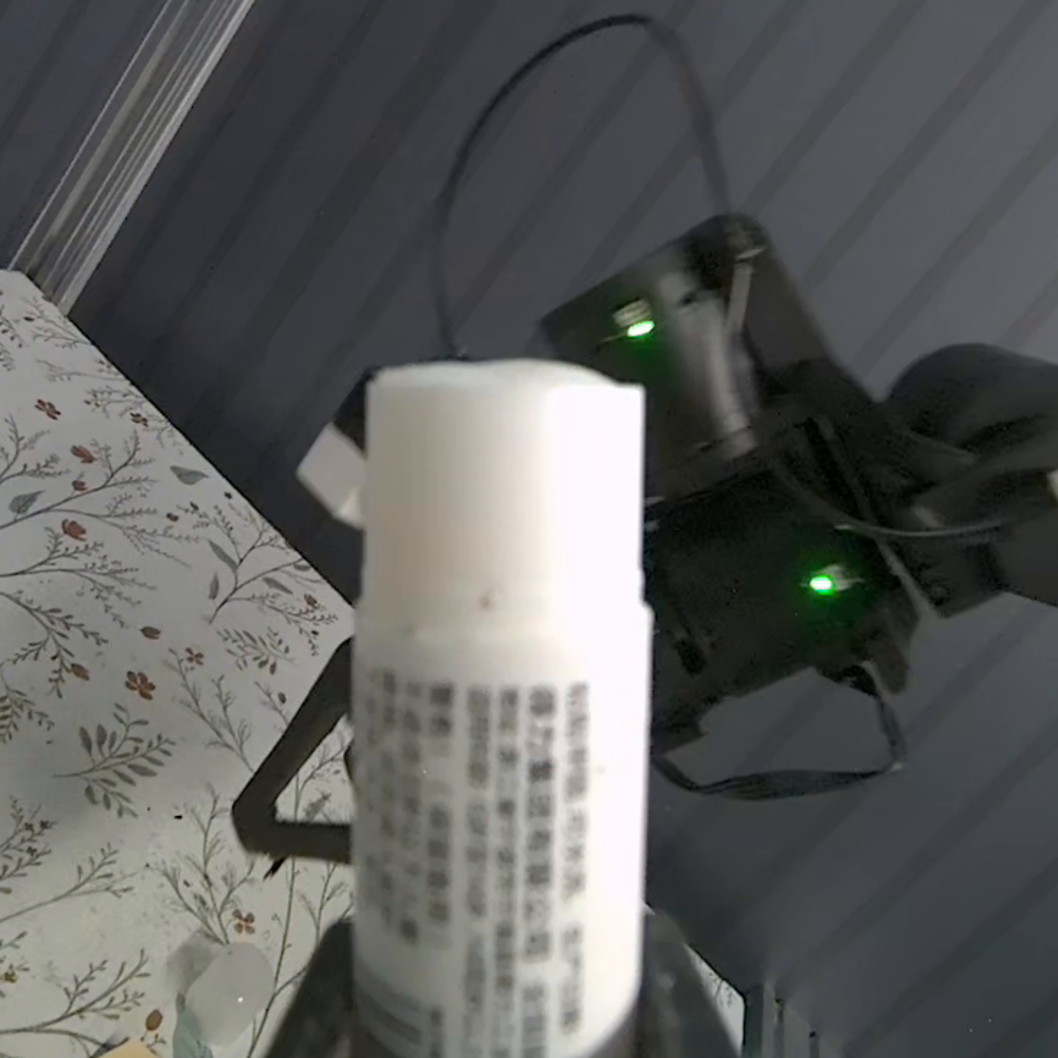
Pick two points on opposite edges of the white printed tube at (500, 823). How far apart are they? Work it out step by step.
Physical span ≈ 2.3 cm
Edges: (353, 821), (645, 826)
Apparent span = √((645 − 353)² + (826 − 821)²) = 292 px
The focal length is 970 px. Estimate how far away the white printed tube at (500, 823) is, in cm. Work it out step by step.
Depth = focal length × physical span ÷ apparent span = 970 × 2.3 ÷ 292 = 7.6 cm
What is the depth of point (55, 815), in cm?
39.8
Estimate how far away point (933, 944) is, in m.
0.625
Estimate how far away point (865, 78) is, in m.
0.600
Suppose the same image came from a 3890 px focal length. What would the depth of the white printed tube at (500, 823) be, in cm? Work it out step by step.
Depth = focal length × physical span ÷ apparent span = 3890 × 2.3 ÷ 292 = 30.6 cm
